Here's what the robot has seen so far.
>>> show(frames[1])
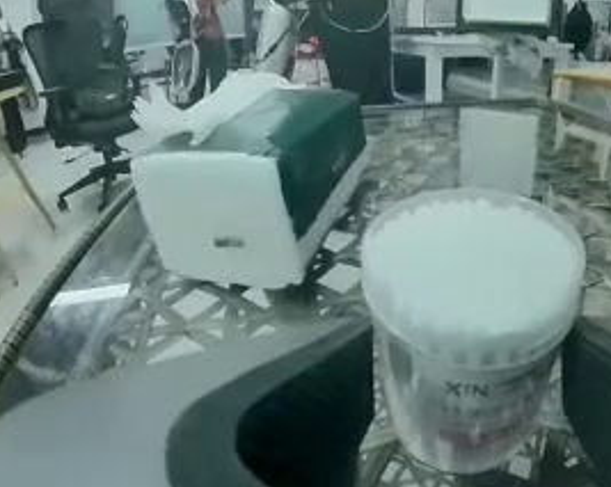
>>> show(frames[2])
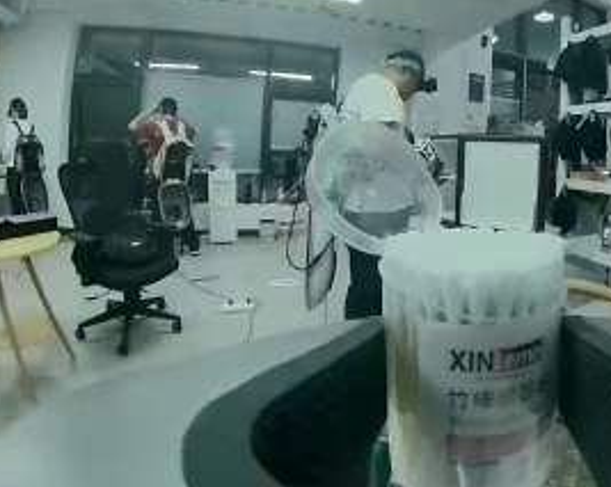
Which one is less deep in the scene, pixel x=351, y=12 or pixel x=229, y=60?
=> Pixel x=351, y=12
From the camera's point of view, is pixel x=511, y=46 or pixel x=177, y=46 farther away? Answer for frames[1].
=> Pixel x=177, y=46
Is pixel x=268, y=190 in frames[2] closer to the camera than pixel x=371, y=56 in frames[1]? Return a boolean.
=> False
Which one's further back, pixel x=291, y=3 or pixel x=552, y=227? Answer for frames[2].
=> Pixel x=291, y=3
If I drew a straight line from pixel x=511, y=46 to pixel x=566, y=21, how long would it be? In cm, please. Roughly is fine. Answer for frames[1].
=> Around 46 cm
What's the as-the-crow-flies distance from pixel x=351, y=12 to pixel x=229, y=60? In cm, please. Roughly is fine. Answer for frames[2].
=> Around 175 cm
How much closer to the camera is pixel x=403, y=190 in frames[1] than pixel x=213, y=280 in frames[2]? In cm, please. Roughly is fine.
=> 302 cm
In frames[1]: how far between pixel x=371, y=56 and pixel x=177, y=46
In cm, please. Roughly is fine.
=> Around 259 cm
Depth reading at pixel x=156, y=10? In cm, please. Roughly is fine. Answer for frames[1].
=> Around 384 cm
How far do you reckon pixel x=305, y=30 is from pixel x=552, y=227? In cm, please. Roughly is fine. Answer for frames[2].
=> Around 411 cm
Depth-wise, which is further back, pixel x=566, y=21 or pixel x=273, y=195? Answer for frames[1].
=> Pixel x=566, y=21
